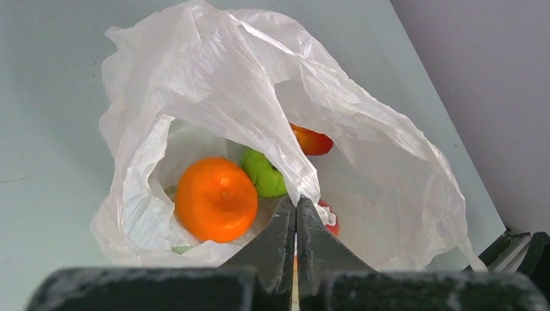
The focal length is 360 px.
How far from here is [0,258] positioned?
293mm

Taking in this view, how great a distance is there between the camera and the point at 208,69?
17.3 centimetres

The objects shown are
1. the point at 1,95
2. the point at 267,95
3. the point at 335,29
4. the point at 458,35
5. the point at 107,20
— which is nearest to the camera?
the point at 267,95

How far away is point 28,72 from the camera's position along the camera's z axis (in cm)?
35.6

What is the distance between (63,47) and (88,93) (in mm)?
55

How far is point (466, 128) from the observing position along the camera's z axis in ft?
2.548

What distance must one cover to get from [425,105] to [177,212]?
548 millimetres

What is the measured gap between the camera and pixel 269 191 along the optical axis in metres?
0.385

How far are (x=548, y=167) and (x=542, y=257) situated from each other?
457mm

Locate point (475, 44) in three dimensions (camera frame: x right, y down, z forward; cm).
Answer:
(42.3, -23.5, 73.1)

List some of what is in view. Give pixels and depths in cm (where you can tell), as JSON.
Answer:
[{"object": "bag", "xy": [220, 69]}, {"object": "orange fruit", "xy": [215, 199], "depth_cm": 34.4}]

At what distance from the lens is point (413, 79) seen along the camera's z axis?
71.0 cm

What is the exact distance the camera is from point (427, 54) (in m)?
0.815

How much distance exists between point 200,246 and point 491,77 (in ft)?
2.262

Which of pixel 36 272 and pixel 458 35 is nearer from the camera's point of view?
pixel 36 272

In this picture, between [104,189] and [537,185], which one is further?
[537,185]

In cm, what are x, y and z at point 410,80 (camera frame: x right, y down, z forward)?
(27.1, -15.0, 70.2)

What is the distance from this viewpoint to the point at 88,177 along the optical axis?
1.138 feet
